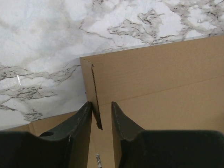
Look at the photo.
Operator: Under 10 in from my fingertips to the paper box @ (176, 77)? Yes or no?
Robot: yes
